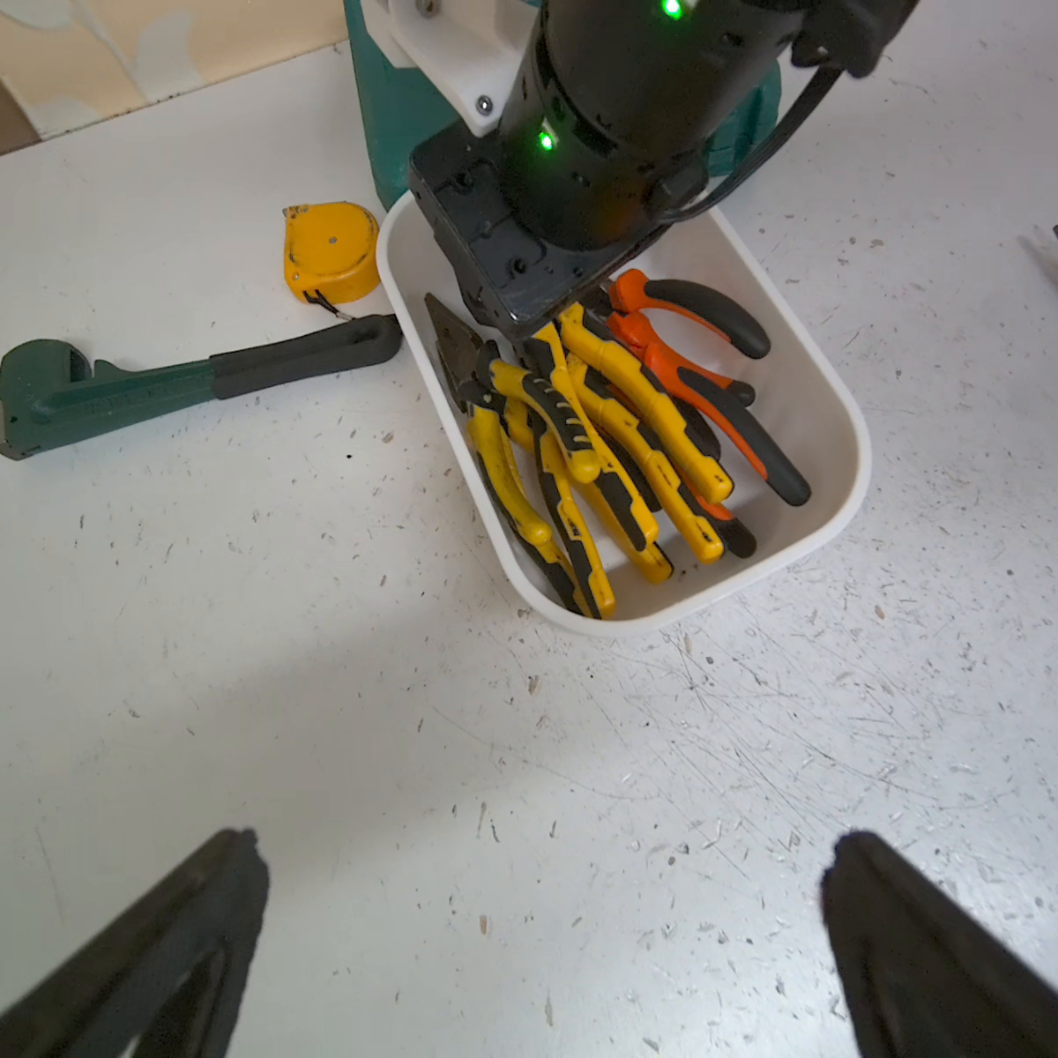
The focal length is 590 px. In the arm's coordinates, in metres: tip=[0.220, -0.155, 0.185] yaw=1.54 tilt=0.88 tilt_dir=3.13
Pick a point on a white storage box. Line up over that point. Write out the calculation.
White storage box: pixel (805, 409)
Spot straight below the gripper: (556, 820)
Gap right in the picture ≈ 0.115 m
Gap up in the picture ≈ 0.161 m
Picture right, in the arm's axes = (cos(yaw), sin(yaw)) = (cos(1.54), sin(1.54)) = (0.031, 1.000)
Picture up, in the arm's axes = (-sin(yaw), cos(yaw)) = (-1.000, 0.031)
Move = gap right × picture right + gap up × picture up = 0.115 × (0.031, 1.000) + 0.161 × (-1.000, 0.031) = (-0.157, 0.120) m
New position = tip + move = (0.220, -0.155) + (-0.157, 0.120) = (0.063, -0.035) m
Distance to move = √((-0.157)² + 0.120²) = 0.198 m
Already lined up (within 0.02 m)? 0.198 ≥ 0.02, so no
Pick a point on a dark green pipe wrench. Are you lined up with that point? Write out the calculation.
Dark green pipe wrench: pixel (64, 402)
Spot straight below the gripper: (556, 820)
Gap right in the picture ≈ -0.269 m
Gap up in the picture ≈ 0.195 m
Picture right, in the arm's axes = (cos(yaw), sin(yaw)) = (cos(1.54), sin(1.54)) = (0.031, 1.000)
Picture up, in the arm's axes = (-sin(yaw), cos(yaw)) = (-1.000, 0.031)
Move = gap right × picture right + gap up × picture up = -0.269 × (0.031, 1.000) + 0.195 × (-1.000, 0.031) = (-0.203, -0.263) m
New position = tip + move = (0.220, -0.155) + (-0.203, -0.263) = (0.017, -0.418) m
Distance to move = √((-0.203)² + (-0.263)²) = 0.332 m
Lined up (within 0.02 m)? 0.332 ≥ 0.02, so no
